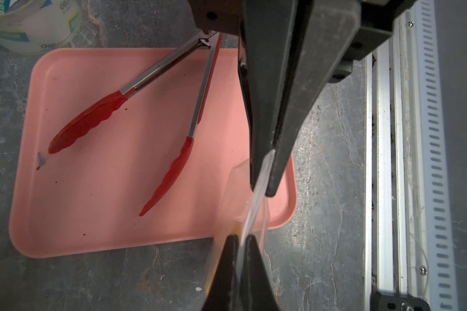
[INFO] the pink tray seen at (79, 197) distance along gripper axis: 103 millimeters.
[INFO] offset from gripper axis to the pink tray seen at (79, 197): Left 179 millimeters / down 67 millimeters.
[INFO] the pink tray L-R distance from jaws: Left 179 millimeters.
